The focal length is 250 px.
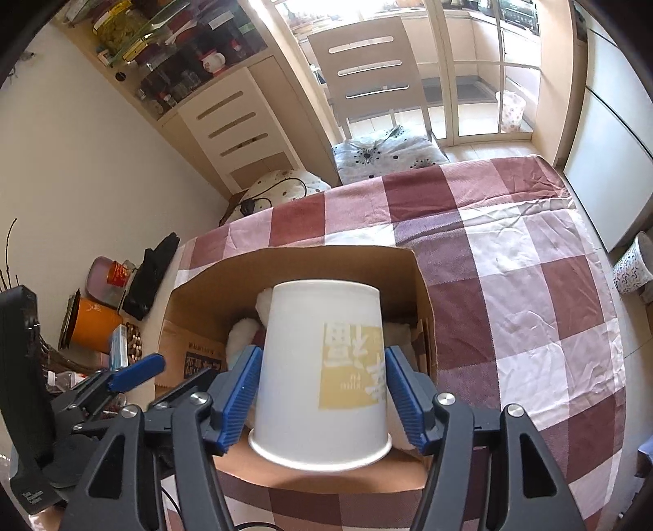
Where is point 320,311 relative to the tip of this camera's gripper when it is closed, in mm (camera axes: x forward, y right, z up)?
(-31, -3, 23)

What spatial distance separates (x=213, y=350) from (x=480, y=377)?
0.294 metres

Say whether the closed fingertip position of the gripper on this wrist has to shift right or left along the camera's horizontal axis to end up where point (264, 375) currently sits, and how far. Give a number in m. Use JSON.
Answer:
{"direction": "left", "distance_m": 0.027}

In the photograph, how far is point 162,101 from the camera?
683 mm

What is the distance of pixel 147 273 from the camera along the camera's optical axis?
474 mm

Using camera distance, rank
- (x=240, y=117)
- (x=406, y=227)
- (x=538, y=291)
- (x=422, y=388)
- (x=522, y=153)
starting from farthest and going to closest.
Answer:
(x=522, y=153)
(x=240, y=117)
(x=406, y=227)
(x=538, y=291)
(x=422, y=388)

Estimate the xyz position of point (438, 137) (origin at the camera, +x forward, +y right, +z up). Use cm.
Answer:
(116.3, 65.3, 79.8)

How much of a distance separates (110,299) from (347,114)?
1030mm

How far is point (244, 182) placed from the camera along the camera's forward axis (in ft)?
3.444

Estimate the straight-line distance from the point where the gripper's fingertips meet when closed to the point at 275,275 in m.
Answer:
0.099

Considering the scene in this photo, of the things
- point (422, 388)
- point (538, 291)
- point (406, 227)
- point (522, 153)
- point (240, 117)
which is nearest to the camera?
point (422, 388)

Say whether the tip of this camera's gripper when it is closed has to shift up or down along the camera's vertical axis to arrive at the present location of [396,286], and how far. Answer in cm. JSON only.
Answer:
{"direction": "up", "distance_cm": 3.0}

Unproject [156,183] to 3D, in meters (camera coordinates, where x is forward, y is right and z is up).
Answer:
(0.815, -0.698, 0.392)

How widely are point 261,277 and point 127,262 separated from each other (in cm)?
60.2

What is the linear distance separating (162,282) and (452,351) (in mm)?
575

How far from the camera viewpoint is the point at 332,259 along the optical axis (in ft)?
0.580

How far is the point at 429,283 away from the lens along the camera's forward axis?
0.934 feet

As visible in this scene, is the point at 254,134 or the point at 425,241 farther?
the point at 254,134

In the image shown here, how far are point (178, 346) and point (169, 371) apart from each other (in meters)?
0.026

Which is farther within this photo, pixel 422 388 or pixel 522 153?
pixel 522 153

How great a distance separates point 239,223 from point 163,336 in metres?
0.305

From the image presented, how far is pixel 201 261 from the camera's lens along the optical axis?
1.482ft

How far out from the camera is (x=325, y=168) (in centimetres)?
103.4

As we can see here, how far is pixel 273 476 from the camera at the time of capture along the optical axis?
0.129m

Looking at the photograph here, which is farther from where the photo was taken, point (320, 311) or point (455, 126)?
point (455, 126)

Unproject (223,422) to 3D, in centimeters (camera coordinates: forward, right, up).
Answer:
(6.7, -3.3, -4.7)

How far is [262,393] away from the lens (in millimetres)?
99
